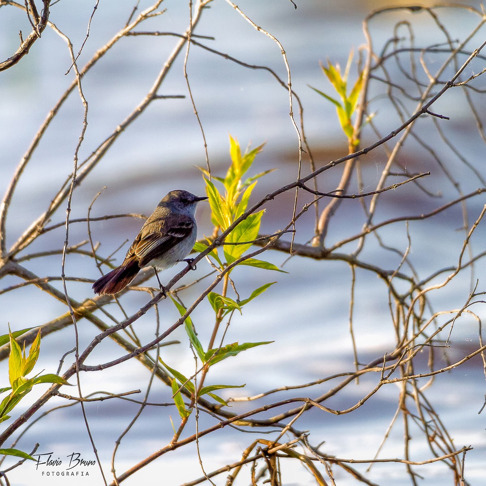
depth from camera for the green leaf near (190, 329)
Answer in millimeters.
558 mm.
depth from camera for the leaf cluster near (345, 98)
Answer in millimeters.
711 mm.
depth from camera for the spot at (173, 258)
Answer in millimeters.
714 mm.
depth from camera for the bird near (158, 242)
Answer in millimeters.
711 mm.
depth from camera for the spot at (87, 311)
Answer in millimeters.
632 mm.
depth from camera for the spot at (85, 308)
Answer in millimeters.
633 mm.
